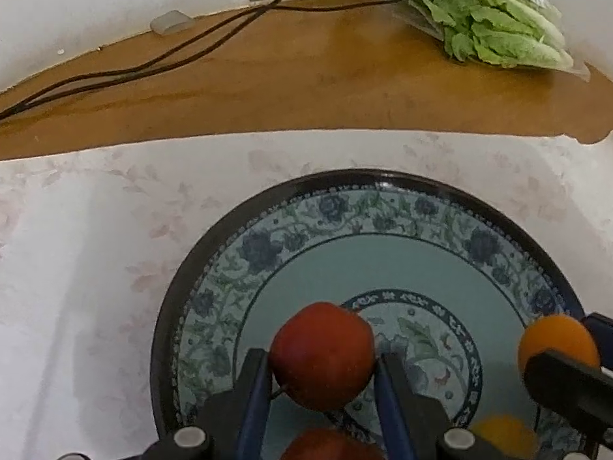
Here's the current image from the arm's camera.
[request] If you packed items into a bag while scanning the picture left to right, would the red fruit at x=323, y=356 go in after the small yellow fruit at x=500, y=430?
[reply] no
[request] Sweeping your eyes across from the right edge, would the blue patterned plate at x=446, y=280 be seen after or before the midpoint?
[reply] before
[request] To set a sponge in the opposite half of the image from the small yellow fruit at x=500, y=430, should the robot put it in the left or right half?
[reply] left
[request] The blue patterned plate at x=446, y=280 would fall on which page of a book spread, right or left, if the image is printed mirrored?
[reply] left
